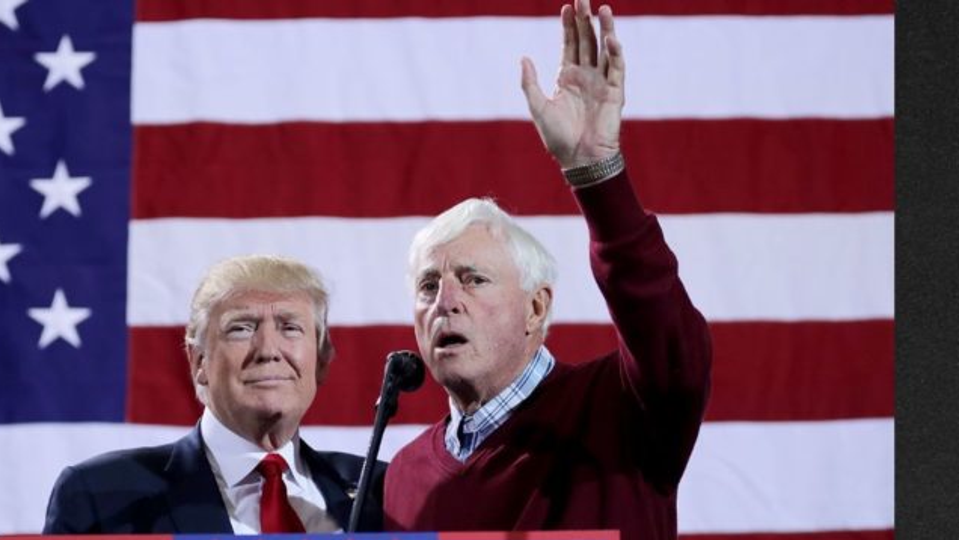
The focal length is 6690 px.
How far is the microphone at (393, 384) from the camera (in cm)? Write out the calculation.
Edges: (399, 349), (356, 532)
Physical size across the line of sight ≈ 23.6 cm
Size in pixels = √((399 − 356)² + (532 − 349)²) = 188 px
Depth = focal length × physical size / size in pixels = 6690 × 23.6 / 188 = 839.8 cm
